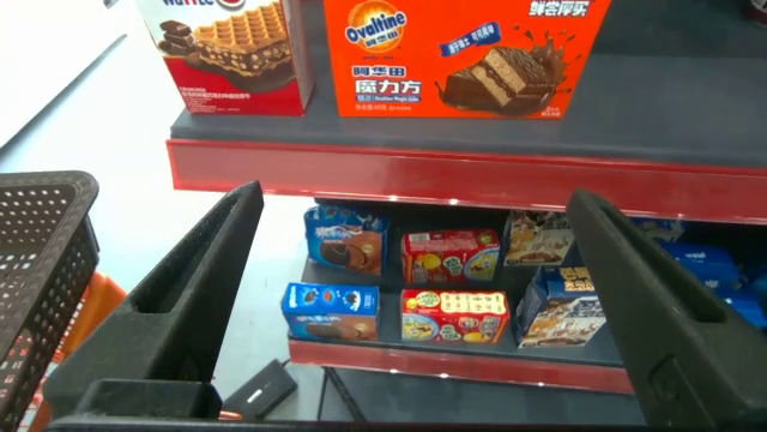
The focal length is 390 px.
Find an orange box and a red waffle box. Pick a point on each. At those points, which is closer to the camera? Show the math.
Orange box: pixel (472, 59), depth ~ 24.2 cm
Red waffle box: pixel (446, 256), depth ~ 55.2 cm
Compare the depths: 24.2 < 55.2
Answer: orange box
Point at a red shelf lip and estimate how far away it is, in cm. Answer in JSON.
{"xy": [677, 191], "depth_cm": 25.0}
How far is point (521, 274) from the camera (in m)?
0.603
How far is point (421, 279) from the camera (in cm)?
58.4
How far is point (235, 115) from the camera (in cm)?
27.6
